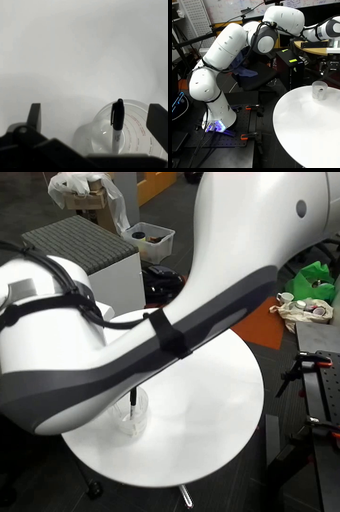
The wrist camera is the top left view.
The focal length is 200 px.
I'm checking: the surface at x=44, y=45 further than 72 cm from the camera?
No
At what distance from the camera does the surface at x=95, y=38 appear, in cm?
About 38.3 cm
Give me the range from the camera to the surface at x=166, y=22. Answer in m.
About 0.411 m
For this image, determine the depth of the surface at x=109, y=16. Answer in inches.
About 15.6 in
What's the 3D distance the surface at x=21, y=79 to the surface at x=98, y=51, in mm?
About 153 mm
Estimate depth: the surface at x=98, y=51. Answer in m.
About 0.378 m
